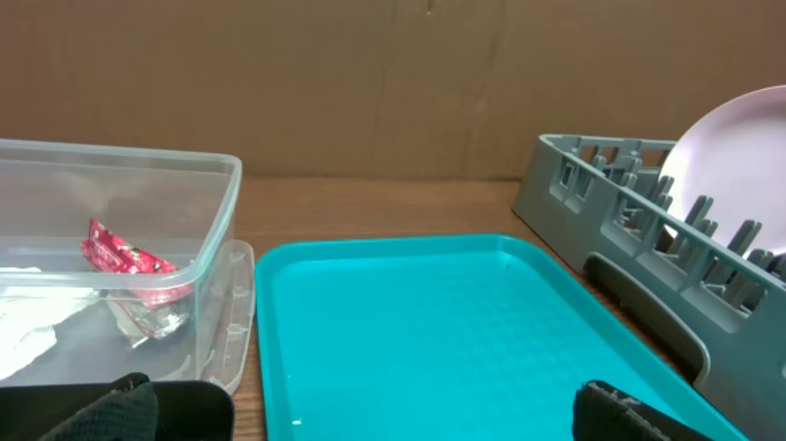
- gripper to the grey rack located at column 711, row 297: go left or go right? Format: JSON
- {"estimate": "right"}
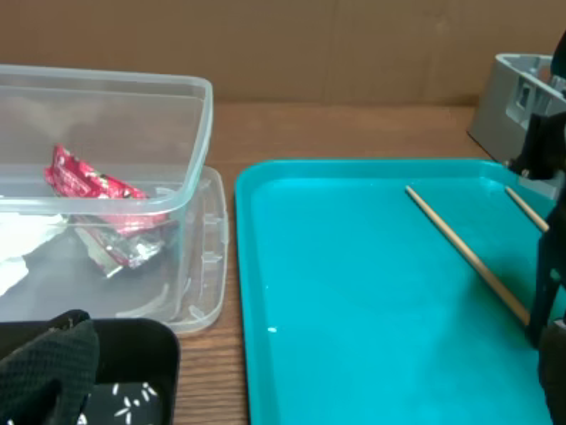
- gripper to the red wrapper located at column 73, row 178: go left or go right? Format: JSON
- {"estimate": "left"}
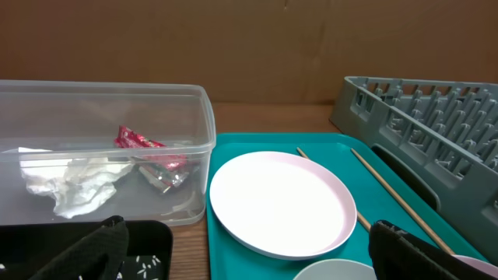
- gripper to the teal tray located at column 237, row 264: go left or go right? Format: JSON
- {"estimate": "left"}
